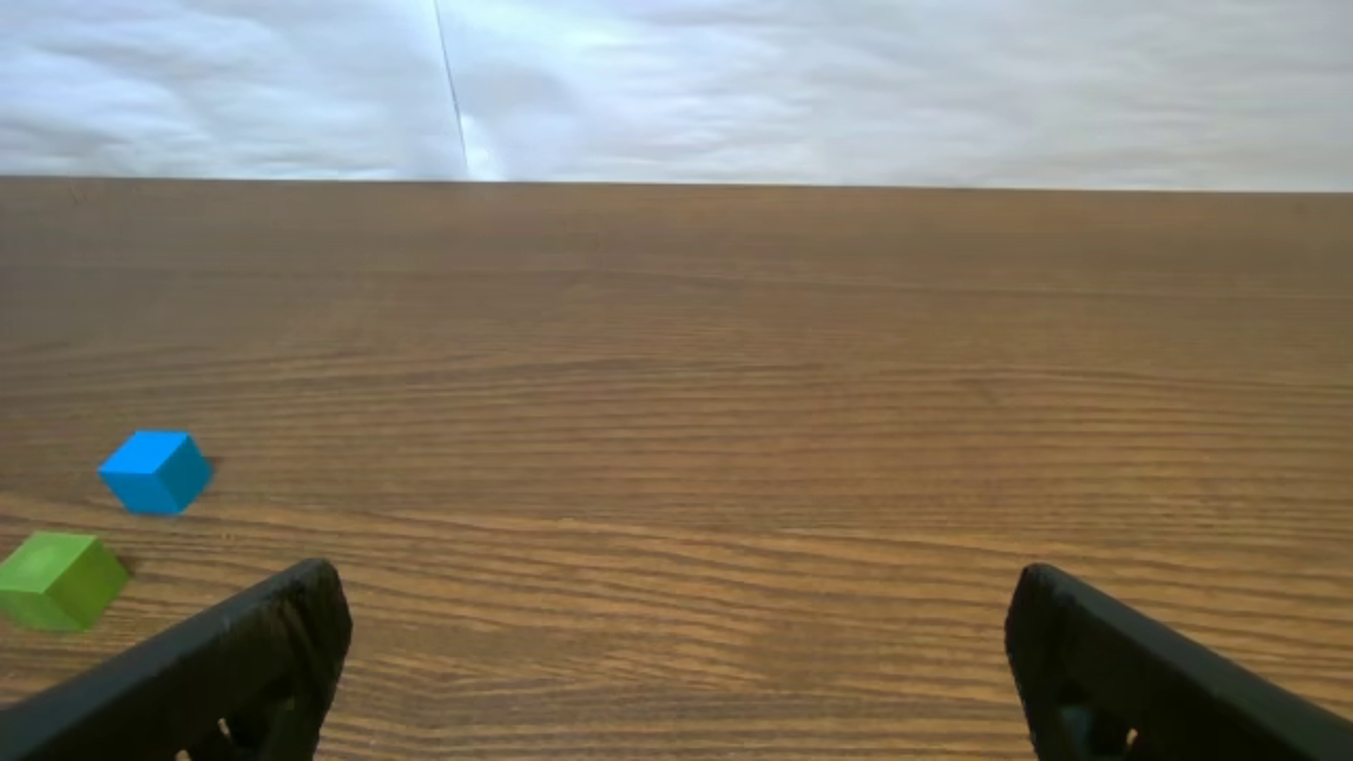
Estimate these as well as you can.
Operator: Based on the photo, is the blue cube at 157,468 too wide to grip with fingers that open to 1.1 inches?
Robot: Yes
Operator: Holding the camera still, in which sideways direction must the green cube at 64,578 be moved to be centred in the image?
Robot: Right
